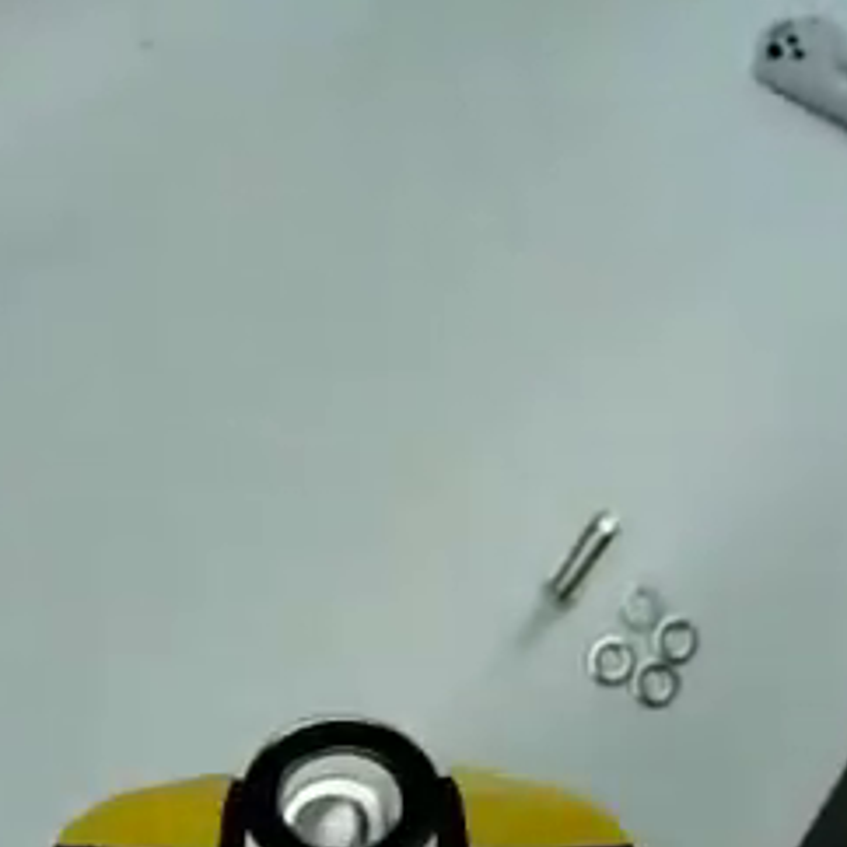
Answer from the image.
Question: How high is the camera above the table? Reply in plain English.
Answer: It's 27.2 centimeters up.

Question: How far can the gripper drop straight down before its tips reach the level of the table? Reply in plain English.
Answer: The drop is 13.9 centimeters.

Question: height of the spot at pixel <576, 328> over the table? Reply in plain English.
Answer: It's 0.0 centimeters up.

